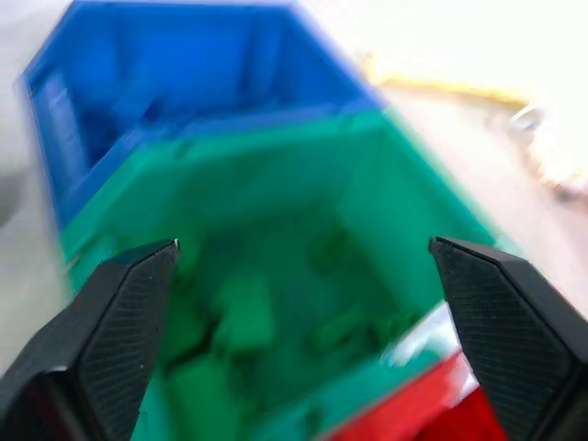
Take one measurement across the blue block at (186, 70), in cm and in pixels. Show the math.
Actual size ≈ 18.2 cm
Edge pixels: (36, 127), (311, 23)
Size in pixels = √((311 − 36)² + (127 − 23)²) = 294 px
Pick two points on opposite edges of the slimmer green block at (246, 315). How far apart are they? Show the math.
Actual size ≈ 2.5 cm
Edge pixels: (220, 315), (273, 315)
Size in pixels = 273 − 220 = 53 px
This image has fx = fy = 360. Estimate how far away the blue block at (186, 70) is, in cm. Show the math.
Distance = focal length × actual size ÷ size in pixels = 360 × 18.2 ÷ 294 = 22.3 cm
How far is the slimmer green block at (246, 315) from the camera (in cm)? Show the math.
Distance = focal length × actual size ÷ size in pixels = 360 × 2.5 ÷ 53 = 17.0 cm
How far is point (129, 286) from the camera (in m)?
0.069
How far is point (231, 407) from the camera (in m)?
0.143
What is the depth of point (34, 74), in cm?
19.8
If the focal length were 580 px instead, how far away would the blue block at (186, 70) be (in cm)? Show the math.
Distance = focal length × actual size ÷ size in pixels = 580 × 18.2 ÷ 294 = 35.9 cm
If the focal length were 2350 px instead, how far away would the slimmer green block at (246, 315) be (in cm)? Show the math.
Distance = focal length × actual size ÷ size in pixels = 2350 × 2.5 ÷ 53 = 110.8 cm
